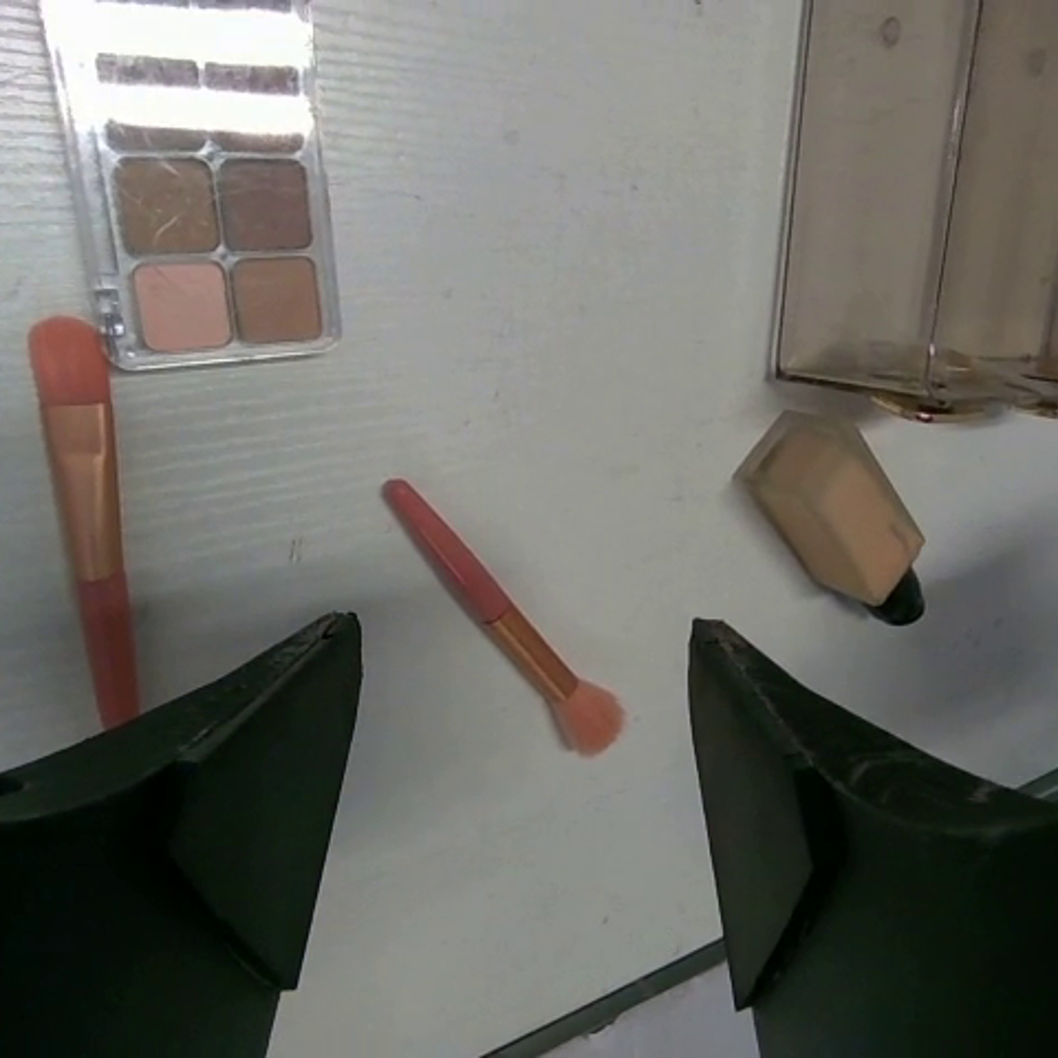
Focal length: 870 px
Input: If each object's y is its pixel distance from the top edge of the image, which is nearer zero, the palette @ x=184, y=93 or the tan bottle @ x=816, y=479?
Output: the palette
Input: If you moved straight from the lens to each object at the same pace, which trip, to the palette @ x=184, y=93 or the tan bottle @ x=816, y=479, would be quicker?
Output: the palette
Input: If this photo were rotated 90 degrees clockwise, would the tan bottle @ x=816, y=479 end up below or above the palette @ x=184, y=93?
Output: below
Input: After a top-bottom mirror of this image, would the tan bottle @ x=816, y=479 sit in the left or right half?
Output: right
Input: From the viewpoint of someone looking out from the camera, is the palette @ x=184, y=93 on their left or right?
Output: left
